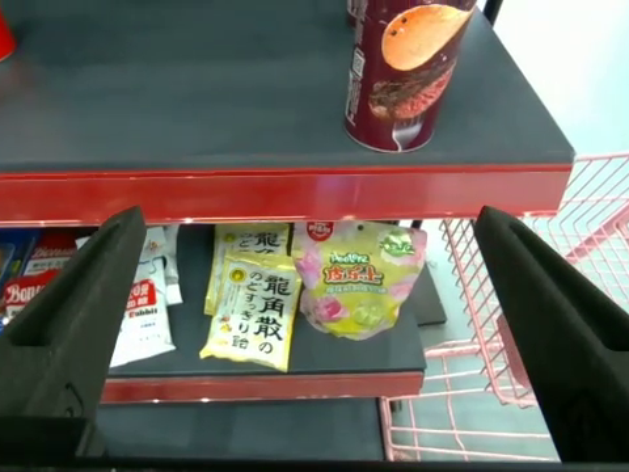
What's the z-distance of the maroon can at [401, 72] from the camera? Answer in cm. It's about 26.5 centimetres away.
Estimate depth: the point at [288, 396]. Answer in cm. Roughly 64.7 centimetres from the viewpoint.
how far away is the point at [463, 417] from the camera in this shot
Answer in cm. It's 109.8 centimetres away.
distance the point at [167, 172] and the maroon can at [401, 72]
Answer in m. 0.168 metres or so.
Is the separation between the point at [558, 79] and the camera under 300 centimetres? yes
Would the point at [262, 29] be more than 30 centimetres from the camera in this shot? yes
